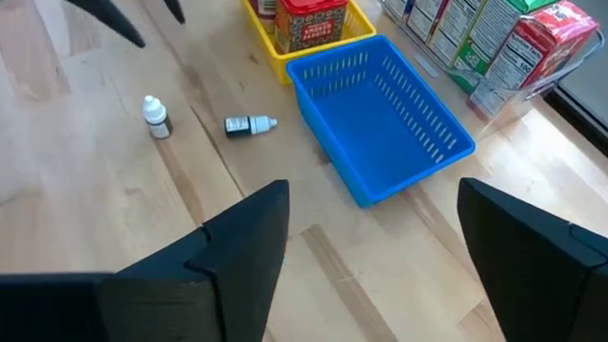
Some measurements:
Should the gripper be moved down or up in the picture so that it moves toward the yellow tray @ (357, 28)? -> Up.
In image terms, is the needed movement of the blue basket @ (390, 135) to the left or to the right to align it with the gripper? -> Left.
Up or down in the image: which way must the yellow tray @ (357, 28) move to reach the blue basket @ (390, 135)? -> Down.
